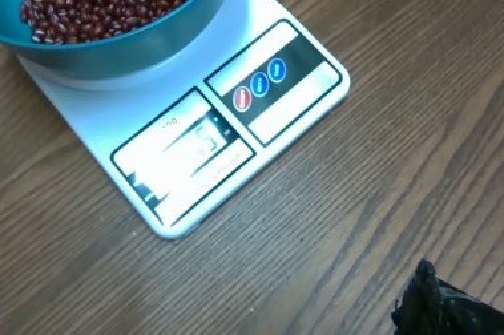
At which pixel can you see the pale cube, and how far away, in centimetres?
No pale cube in view
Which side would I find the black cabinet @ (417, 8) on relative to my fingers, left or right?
Can't see any black cabinet
